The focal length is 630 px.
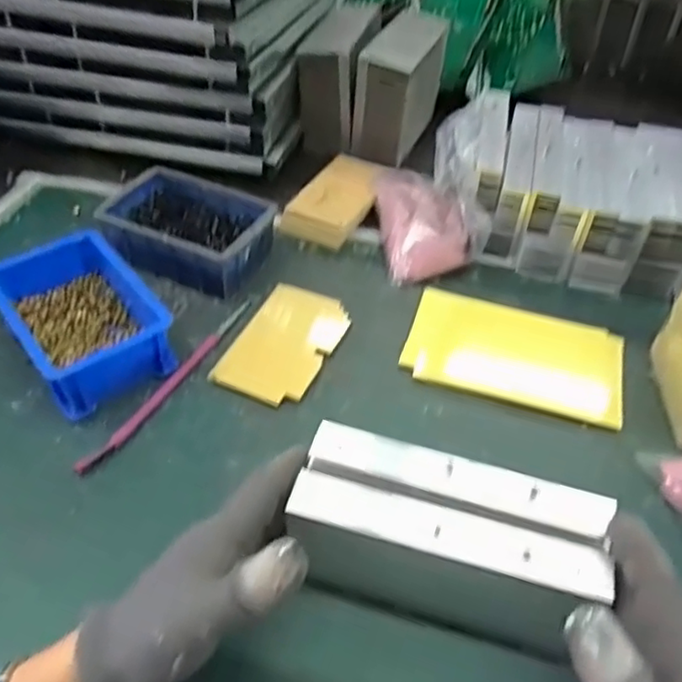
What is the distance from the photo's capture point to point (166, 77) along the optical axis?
2.232 ft

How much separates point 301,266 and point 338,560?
30.9 cm

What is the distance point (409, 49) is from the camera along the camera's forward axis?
0.68m

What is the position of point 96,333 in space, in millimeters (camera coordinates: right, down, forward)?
(-203, -6, 523)

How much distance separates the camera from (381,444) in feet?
1.20

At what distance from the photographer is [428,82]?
0.76 m

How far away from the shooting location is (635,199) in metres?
0.56

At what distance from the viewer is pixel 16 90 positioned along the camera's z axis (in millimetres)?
703

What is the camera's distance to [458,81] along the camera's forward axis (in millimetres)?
830

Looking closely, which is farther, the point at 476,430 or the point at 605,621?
the point at 476,430

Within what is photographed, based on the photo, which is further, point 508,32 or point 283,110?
point 508,32

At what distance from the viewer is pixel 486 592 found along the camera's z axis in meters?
0.37

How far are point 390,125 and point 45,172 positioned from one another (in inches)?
16.19

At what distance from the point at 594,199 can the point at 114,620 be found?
49.5cm

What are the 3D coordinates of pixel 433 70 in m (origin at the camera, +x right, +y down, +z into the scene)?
(0.110, -0.324, 0.754)

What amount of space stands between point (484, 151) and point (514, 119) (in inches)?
4.01

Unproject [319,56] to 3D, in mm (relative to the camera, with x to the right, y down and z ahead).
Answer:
(-24, -324, 717)

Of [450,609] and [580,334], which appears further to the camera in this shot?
[580,334]

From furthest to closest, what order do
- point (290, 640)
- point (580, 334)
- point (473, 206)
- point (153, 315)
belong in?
point (473, 206) > point (580, 334) > point (153, 315) > point (290, 640)

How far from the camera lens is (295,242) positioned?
62.7 centimetres

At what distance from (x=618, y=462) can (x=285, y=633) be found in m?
0.27

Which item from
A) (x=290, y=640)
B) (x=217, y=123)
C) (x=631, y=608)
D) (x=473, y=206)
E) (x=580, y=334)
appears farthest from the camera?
(x=217, y=123)

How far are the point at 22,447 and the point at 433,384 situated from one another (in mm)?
310
